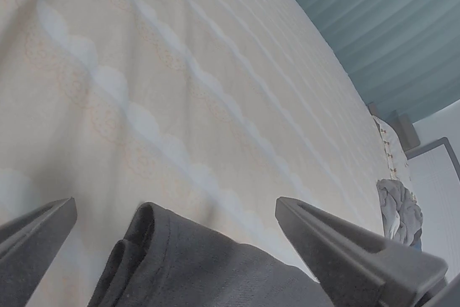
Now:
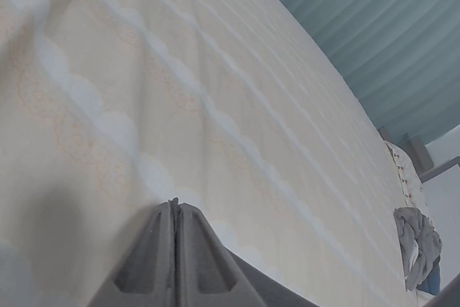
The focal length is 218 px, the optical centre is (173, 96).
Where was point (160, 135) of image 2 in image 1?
[148, 88]
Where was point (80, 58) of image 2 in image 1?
[77, 21]
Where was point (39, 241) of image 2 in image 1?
[47, 171]
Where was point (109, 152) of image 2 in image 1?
[104, 99]
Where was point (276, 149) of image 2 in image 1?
[257, 109]
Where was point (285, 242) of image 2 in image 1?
[263, 191]
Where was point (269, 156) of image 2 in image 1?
[250, 114]
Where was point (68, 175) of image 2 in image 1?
[70, 117]
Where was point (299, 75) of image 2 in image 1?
[286, 45]
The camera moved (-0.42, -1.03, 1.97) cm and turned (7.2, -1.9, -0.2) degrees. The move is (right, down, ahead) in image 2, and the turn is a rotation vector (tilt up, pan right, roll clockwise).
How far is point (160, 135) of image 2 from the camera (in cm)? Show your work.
Match in image 1: (148, 88)
Lens distortion: small
With the camera's turn undone = (148, 88) rotated by (-7.2, 1.9, 0.2) degrees = (155, 115)
Parallax in y = 115 - 135 = -20 px
Pixels from centre = 115 - 96 = 19 px
Depth = (focal length * move down - pixels from centre * move ahead) / parallax = (218 * (-1.03) - 19 * 1.97) / (-20) = (-224.54 - 37.43) / (-20) = -261.97 / (-20) = 13.1 cm
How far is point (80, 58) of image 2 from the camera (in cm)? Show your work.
Match in image 1: (77, 21)
Lens distortion: too large to triangulate
Depth by eye ≈ 12.3 cm
